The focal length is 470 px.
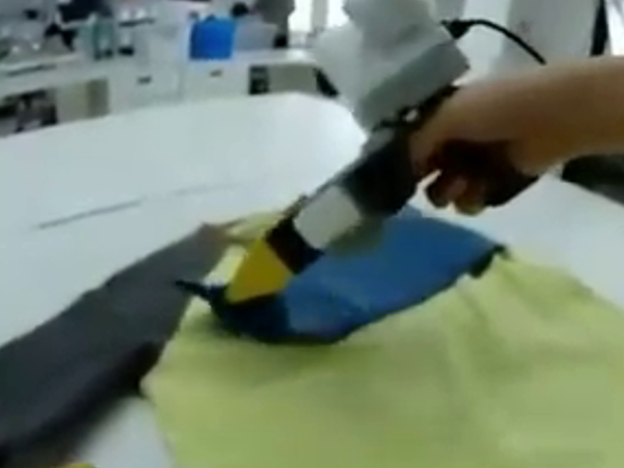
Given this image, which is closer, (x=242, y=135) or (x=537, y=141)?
(x=537, y=141)

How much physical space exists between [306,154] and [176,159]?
195mm

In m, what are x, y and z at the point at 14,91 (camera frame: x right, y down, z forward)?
(-1.487, -0.730, 1.894)

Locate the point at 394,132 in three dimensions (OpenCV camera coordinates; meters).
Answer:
(0.039, -0.050, 0.221)

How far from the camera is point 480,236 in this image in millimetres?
430

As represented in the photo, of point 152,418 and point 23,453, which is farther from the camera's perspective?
point 152,418

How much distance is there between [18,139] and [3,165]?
201 mm

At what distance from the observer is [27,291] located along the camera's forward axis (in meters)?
0.34

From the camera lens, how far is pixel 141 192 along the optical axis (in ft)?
1.79

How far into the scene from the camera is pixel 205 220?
47.3cm

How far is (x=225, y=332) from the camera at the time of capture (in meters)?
0.29

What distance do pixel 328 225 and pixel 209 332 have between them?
0.12 m

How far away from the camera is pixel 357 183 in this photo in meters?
0.23

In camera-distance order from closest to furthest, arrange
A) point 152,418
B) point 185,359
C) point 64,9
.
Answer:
point 152,418, point 185,359, point 64,9

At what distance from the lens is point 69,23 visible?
481.8 centimetres

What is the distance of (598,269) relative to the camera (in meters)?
0.41

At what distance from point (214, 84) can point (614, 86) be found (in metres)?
2.43

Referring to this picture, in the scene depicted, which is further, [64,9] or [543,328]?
[64,9]

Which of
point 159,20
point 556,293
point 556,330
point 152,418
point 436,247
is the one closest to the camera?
point 152,418

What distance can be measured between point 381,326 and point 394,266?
8.3cm

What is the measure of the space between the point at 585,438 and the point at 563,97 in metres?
0.19

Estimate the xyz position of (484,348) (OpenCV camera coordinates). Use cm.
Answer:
(11.5, 7.6, 29.1)

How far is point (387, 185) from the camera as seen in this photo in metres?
0.23
